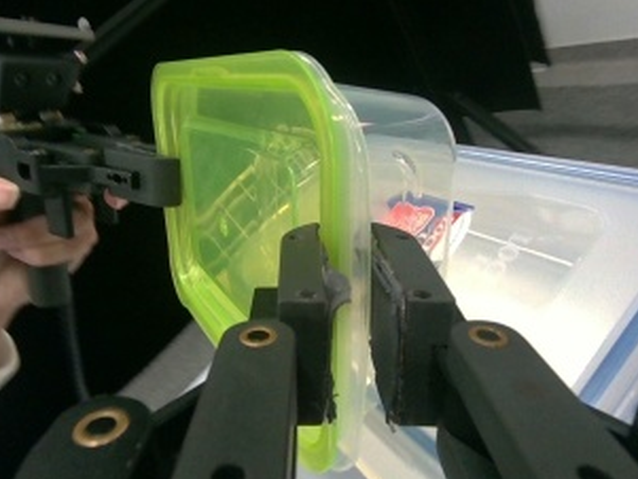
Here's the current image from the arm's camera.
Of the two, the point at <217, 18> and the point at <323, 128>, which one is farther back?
point at <217, 18>
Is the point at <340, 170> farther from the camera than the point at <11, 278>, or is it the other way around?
point at <11, 278>
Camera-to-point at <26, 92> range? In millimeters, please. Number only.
246
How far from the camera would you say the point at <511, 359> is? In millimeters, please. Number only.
64
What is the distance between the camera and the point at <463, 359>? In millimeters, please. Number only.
65
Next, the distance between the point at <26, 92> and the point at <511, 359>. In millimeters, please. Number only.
278
